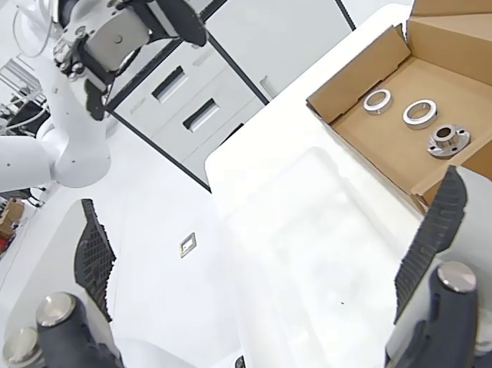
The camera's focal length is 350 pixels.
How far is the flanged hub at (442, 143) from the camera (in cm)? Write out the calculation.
True span ≈ 5.8 cm
Edge pixels: (430, 153), (464, 128)
Apparent span = sqrt((464 - 430)^2 + (153 - 128)^2) = 42 px
Depth = focal length * true span / apparent span = 350 * 5.8 / 42 = 48.3 cm
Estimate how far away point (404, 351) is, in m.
0.07
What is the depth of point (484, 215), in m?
0.08
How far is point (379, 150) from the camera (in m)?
0.54
